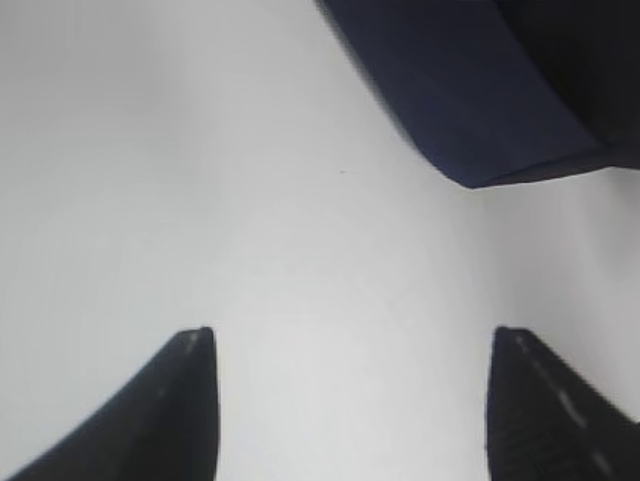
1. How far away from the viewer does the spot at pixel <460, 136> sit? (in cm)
34 cm
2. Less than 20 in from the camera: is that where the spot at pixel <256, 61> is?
yes
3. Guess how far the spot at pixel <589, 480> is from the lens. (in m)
0.08 m
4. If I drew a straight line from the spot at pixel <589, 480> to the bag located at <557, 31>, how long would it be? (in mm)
193 mm
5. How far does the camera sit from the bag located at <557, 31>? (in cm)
24 cm
